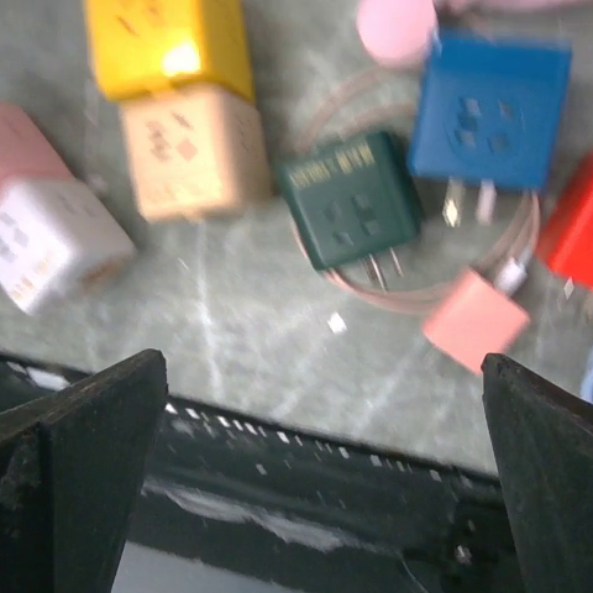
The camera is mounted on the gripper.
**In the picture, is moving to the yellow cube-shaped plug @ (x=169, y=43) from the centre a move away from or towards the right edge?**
away from

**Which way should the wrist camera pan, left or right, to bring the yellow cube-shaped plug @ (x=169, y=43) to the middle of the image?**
left

